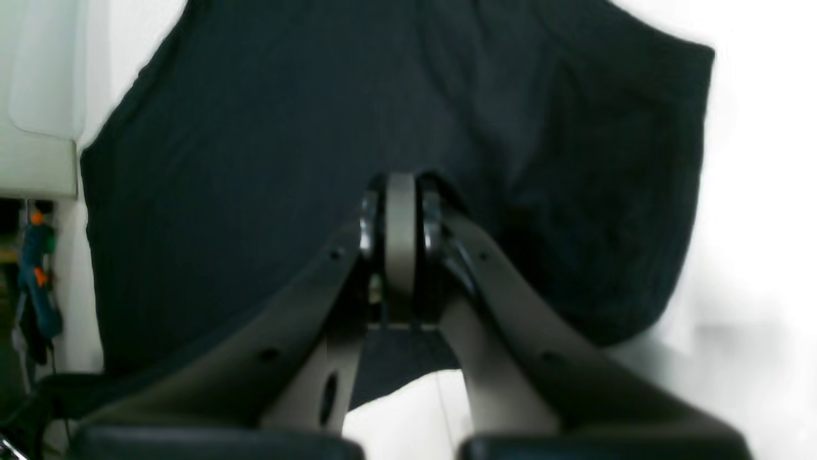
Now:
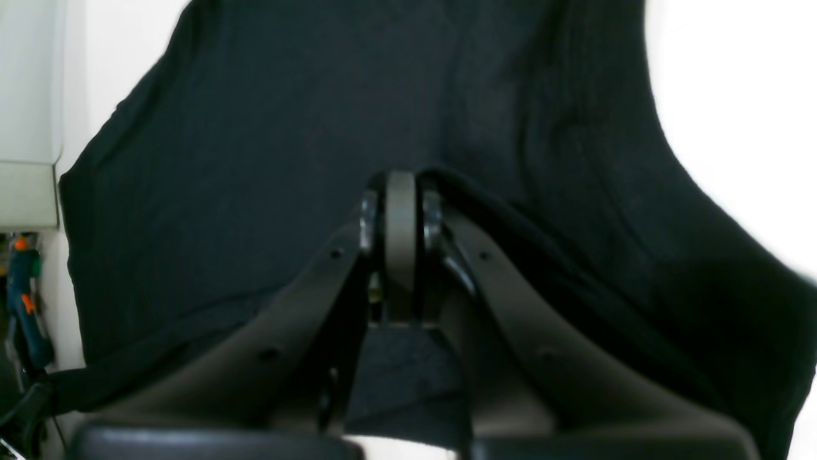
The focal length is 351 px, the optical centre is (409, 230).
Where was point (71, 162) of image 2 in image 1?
[92, 135]
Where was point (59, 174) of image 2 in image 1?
[80, 149]
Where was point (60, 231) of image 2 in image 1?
[78, 201]
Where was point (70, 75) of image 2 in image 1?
[93, 56]
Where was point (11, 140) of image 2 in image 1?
[36, 113]
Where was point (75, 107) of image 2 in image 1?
[97, 83]
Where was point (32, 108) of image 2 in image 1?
[57, 86]
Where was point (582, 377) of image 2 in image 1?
on the gripper
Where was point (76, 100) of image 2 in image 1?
[98, 77]
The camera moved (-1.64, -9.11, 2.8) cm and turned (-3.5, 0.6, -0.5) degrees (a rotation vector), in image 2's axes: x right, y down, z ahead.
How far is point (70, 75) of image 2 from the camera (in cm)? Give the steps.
Match in image 1: (93, 56)
Lens distortion: small
Corrected for the turn = (93, 56) rotated by (3.5, -0.6, 0.5) degrees = (77, 24)
Disparity in y = 24 - 75 = -51 px
Pixels from centre = 24 - 230 = -206 px
Depth = (focal length * move down - pixels from centre * move ahead) / disparity = (351 * (-9.11) - (-206) * 2.8) / (-51) = (-3197.61 - (-576.8)) / (-51) = -2620.81 / (-51) = 51.4 cm
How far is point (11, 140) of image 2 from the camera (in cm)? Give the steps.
Match in image 1: (36, 113)
Lens distortion: too large to triangulate
Depth: about 49.0 cm
